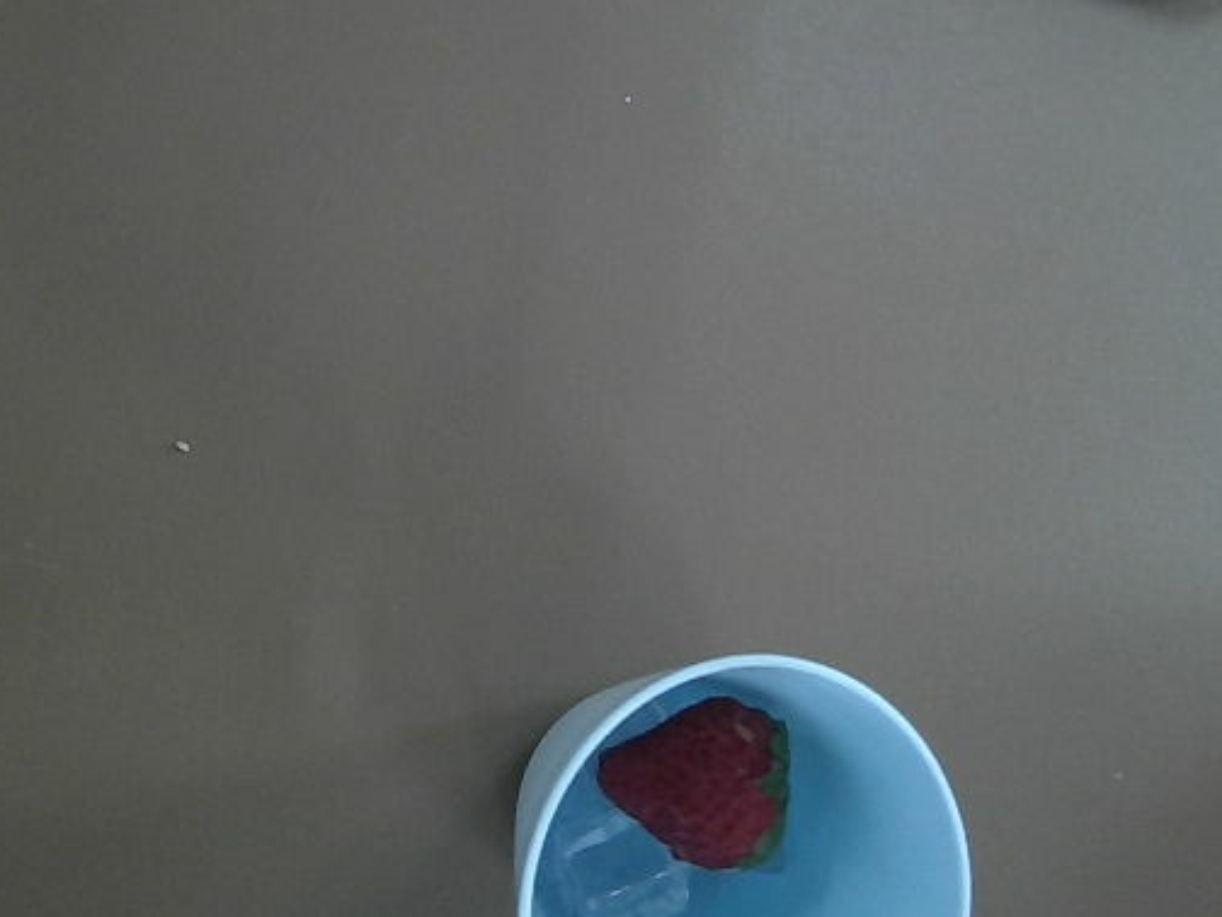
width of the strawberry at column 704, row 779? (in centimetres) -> 4.2 centimetres
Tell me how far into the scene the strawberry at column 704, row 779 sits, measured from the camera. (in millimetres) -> 233 millimetres
